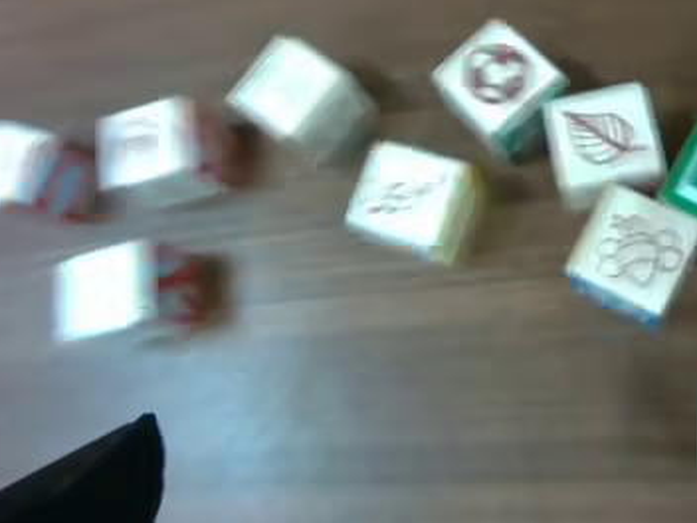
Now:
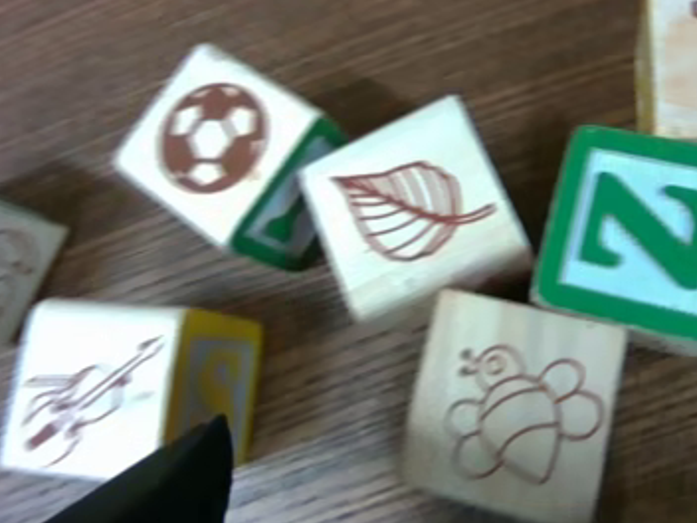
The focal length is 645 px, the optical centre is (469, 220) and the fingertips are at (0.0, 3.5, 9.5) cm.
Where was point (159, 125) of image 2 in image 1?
[464, 59]
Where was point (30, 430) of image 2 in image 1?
[368, 205]
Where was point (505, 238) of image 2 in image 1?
[651, 164]
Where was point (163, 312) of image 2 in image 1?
[454, 161]
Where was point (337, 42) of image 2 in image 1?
[562, 31]
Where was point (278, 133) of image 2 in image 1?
[533, 79]
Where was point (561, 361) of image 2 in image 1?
[667, 230]
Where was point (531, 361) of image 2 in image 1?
[651, 227]
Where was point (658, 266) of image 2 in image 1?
out of view
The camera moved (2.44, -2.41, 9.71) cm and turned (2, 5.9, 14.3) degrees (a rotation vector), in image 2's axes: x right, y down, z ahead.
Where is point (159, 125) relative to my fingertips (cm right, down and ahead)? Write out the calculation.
In image 1: (464, 59)
Lens distortion: small
Corrected for the turn = (464, 59) rotated by (-2, -5.9, -14.3) degrees = (361, 96)
Shift in x = 361 - 159 = 202 px
Pixels from centre = 361 - 469 = -108 px
Depth = (focal length × move right - pixels from centre × move ahead) / shift = (645 × 2.44 - (-108) × 9.71) / 202 = (1573.8 - (-1048.68)) / 202 = 2622.48 / 202 = 13.0 cm
Right of the camera = (x - centre x) × depth / focal length = (159 - 469) × 13.0 / 645 = -6.2 cm
Down from the camera = (y - centre y) × depth / focal length = (125 - 220) × 13.0 / 645 = -1.9 cm
From the fingertips = (right, down, depth) - fingertips = (-6.2, -1.9, 13.0) - (0.0, 3.5, 9.5) = (-6.2, -5.4, 3.5) cm
Between the fingers? no
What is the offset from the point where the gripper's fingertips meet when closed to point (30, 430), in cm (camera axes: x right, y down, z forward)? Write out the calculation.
In image 1: (368, 205)
Lens distortion: small
Corrected for the turn = (368, 205) rotated by (-2, -5.9, -14.3) degrees = (301, 262)
Shift in x = 301 - 30 = 271 px
Pixels from centre = 301 - 469 = -168 px
Depth = (focal length × move right - pixels from centre × move ahead) / shift = (645 × 2.44 - (-168) × 9.71) / 271 = (1573.8 - (-1631.28)) / 271 = 3205.08 / 271 = 11.8 cm
Right of the camera = (x - centre x) × depth / focal length = (30 - 469) × 11.8 / 645 = -8.0 cm
Down from the camera = (y - centre y) × depth / focal length = (430 - 220) × 11.8 / 645 = 3.8 cm
From the fingertips = (right, down, depth) - fingertips = (-8.0, 3.8, 11.8) - (0.0, 3.5, 9.5) = (-8.0, 0.3, 2.3) cm
Between the fingers? no
